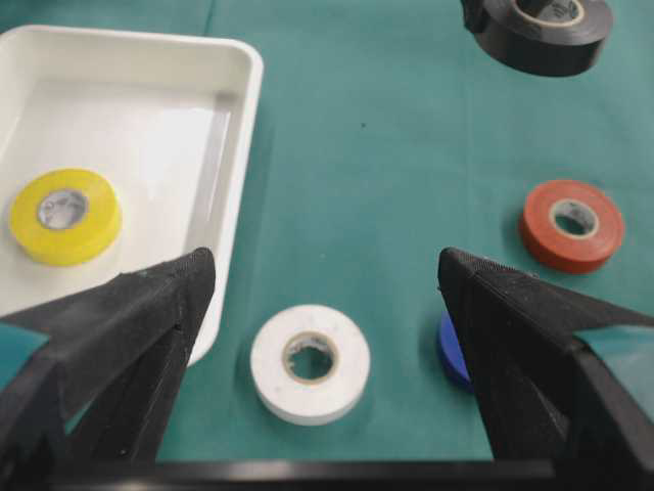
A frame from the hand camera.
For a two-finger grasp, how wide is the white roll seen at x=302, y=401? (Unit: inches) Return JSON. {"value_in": 3.0}
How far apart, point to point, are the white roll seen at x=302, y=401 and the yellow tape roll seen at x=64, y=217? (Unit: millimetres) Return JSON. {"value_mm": 223}
